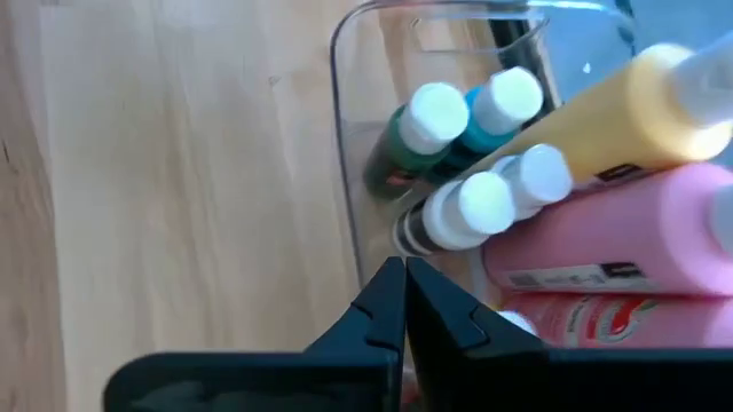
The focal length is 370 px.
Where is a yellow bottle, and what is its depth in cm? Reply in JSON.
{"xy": [645, 124], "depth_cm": 13.8}
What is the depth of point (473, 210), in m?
0.155
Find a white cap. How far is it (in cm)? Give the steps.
Location: (433, 119)
Opposite edges: (406, 144), (458, 92)
Apparent size = √((458 - 406)² + (144 - 92)²) = 74 px
Actual size ≈ 3.3 cm
Depth = focal length · actual size / apparent size = 370 · 3.3 / 74 = 16.5 cm
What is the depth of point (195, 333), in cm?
21.4
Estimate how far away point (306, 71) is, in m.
0.264
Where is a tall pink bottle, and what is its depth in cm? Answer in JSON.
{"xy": [635, 239], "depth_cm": 14.1}
